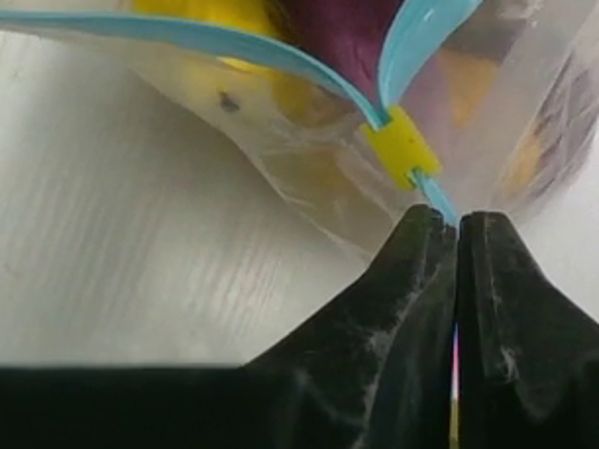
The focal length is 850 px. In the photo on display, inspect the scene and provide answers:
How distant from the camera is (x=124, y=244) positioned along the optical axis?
1.140ft

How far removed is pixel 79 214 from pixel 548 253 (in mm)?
203

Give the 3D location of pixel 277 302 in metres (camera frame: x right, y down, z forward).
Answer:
(-0.007, 0.031, 0.360)

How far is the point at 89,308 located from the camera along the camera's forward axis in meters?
0.344

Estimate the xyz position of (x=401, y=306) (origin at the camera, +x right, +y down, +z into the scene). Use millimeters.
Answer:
(12, 9, 97)

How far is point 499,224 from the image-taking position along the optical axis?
0.129 metres

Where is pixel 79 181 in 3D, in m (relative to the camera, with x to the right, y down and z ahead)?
(-0.081, -0.018, 0.345)

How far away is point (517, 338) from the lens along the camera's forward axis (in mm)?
86

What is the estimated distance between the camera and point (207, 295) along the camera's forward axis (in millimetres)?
354

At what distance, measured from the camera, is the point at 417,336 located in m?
0.095

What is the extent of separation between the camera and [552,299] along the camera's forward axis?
0.320 ft

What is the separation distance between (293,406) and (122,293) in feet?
1.023

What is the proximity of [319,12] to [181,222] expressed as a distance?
0.200m

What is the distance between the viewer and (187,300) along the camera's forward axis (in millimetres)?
352

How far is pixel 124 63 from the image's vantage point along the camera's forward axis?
0.349 metres

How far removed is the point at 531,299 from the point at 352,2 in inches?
3.31
